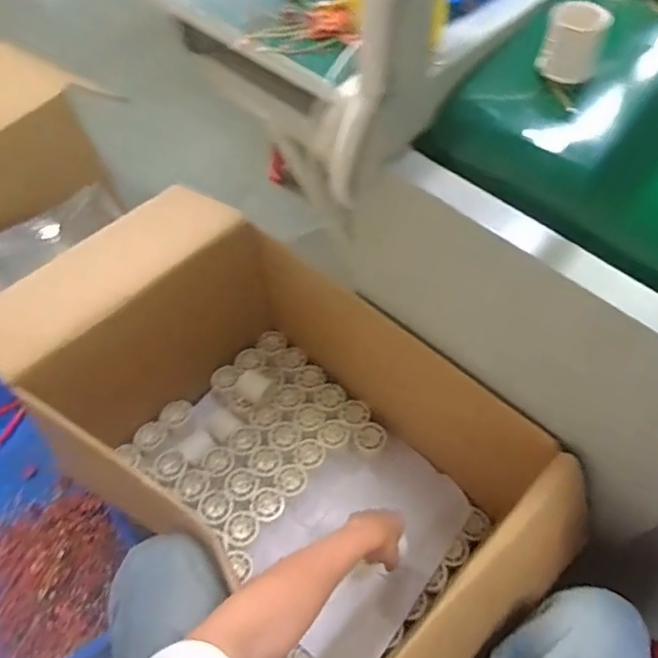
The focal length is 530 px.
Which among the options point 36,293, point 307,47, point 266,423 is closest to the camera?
point 307,47

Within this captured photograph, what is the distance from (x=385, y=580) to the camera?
32.89 inches

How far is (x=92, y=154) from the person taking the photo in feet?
4.616

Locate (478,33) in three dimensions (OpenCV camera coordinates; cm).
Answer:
(16.1, -31.4, 58.3)

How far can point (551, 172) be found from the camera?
28.03 inches

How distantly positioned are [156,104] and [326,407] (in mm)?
1844

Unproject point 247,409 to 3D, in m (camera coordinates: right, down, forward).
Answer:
(-0.149, 0.151, 0.980)

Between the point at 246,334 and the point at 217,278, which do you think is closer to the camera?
the point at 217,278

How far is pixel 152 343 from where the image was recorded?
873 mm

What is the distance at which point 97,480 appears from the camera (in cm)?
69.0

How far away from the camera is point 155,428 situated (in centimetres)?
97.0

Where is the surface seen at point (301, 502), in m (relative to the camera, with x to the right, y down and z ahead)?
(-0.048, 0.311, 0.928)

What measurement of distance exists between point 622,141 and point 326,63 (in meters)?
0.375

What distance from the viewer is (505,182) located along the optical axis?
0.747 metres

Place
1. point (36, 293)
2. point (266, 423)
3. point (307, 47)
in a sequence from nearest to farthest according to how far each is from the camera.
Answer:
1. point (307, 47)
2. point (36, 293)
3. point (266, 423)

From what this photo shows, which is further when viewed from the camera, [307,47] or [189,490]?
[189,490]

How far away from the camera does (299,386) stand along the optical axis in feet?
3.269

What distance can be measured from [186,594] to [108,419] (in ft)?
1.328

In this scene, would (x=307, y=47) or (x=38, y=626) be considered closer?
(x=307, y=47)

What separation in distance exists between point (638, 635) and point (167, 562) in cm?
50.9

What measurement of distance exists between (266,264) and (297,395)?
0.249 meters

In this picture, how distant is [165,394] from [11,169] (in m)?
0.752

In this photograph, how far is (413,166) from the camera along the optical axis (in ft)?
1.920
